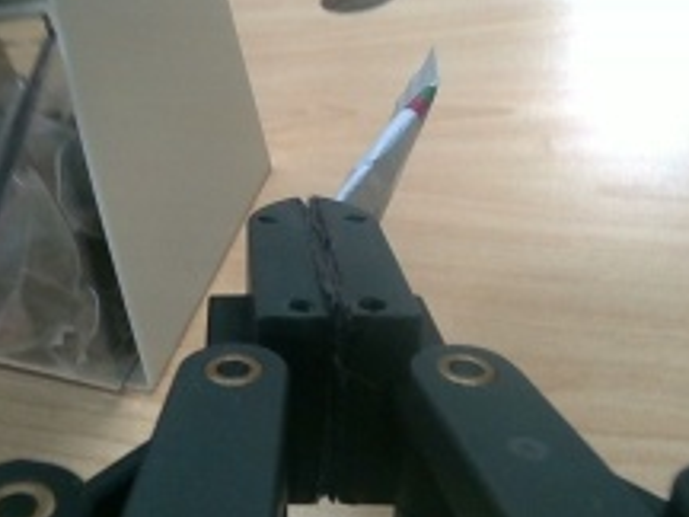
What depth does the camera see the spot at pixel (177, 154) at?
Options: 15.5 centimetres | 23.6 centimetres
23.6 centimetres
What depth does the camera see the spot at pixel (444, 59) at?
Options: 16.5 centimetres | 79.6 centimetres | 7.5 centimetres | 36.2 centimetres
36.2 centimetres
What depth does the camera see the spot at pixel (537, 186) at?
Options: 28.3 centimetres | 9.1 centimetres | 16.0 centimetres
28.3 centimetres
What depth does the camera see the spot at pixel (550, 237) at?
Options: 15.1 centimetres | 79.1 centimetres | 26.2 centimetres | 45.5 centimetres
26.2 centimetres
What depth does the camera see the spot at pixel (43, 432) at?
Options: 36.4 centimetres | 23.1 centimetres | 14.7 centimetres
23.1 centimetres
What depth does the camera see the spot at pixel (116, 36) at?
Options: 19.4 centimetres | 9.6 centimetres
19.4 centimetres
